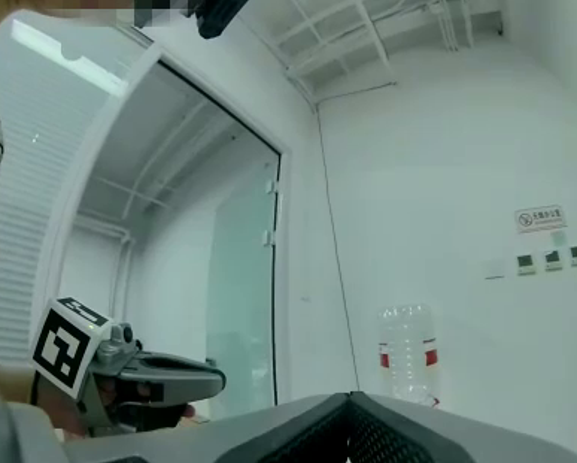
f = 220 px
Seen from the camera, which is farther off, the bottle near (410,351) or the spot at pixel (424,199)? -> spot at pixel (424,199)
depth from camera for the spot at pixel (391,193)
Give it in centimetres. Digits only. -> 122.2
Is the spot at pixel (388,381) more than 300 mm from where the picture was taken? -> yes
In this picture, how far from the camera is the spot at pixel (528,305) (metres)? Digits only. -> 0.579
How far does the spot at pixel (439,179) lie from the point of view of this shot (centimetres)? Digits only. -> 106.5
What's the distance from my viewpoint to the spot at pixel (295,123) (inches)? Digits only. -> 67.2
